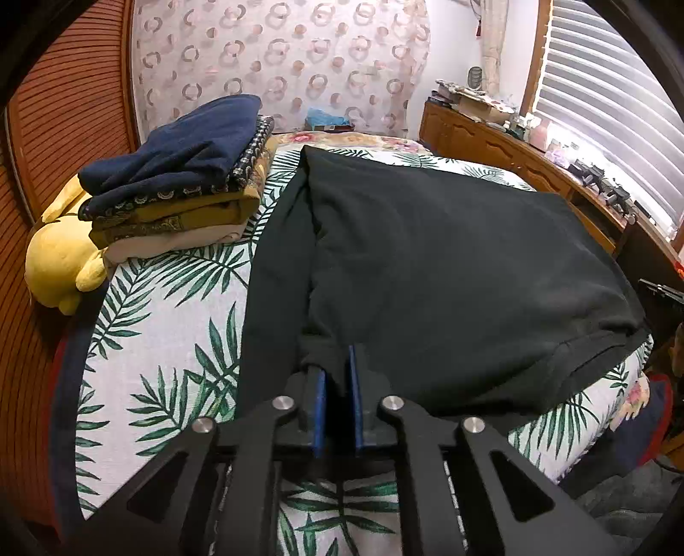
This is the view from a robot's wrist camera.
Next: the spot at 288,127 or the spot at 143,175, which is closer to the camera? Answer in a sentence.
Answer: The spot at 143,175 is in front.
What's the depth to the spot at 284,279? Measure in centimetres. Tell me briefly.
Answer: 18 cm from the camera.
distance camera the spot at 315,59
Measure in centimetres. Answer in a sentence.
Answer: It's 141 cm away.
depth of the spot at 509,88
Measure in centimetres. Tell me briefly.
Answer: About 131 cm from the camera.
